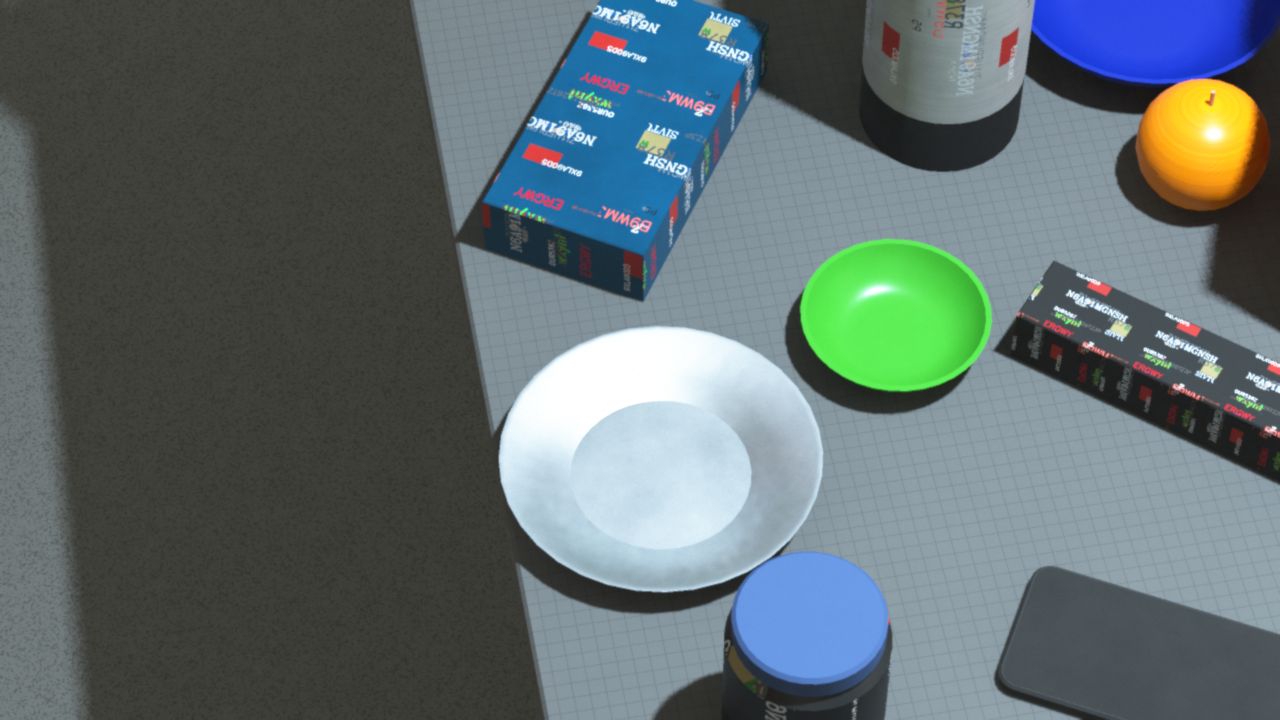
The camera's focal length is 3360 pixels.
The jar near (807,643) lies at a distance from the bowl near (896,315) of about 1 foot.
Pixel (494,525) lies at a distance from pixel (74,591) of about 1 foot.
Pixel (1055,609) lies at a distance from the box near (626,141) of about 1 foot.
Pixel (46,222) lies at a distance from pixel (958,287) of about 4 feet.
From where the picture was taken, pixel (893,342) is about 6 feet away.
